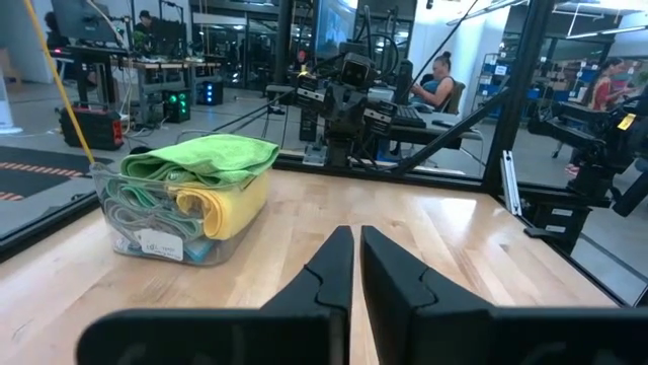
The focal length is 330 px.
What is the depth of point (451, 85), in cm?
259.7
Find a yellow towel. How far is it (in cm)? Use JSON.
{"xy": [230, 206], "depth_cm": 38.3}
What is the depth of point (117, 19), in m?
3.478
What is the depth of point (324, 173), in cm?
77.4
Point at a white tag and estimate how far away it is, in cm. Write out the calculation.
Location: (160, 243)
Opposite edges: (137, 238), (182, 249)
Apparent span = √((182 − 137)² + (249 − 238)²) = 46 px
Physical span ≈ 5.4 cm
Depth = focal length × physical span / apparent span = 330 × 5.4 / 46 = 38.7 cm
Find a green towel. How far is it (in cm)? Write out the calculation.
Location: (246, 152)
Opposite edges: (124, 159), (274, 159)
Apparent span = 274 − 124 = 150 px
Physical span ≈ 20.3 cm
Depth = focal length × physical span / apparent span = 330 × 20.3 / 150 = 44.7 cm
